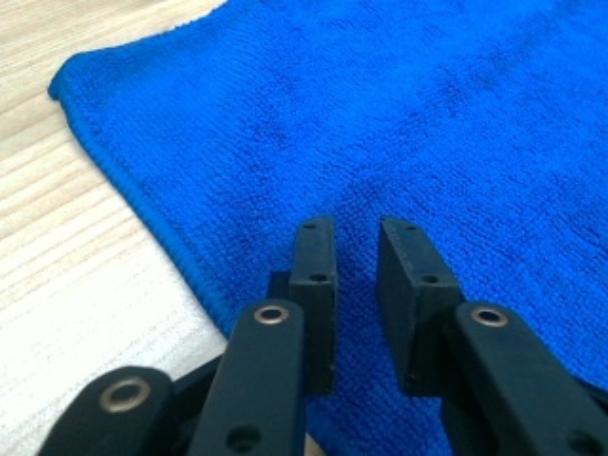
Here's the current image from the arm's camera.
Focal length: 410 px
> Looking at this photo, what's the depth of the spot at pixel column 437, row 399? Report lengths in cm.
8.7cm
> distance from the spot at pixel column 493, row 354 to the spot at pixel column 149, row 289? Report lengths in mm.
88mm
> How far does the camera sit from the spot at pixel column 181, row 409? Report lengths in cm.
6.3cm
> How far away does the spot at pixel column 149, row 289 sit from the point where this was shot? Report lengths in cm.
11.3cm
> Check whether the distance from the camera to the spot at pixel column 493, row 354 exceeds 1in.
yes
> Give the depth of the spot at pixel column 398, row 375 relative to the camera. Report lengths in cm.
7.9cm
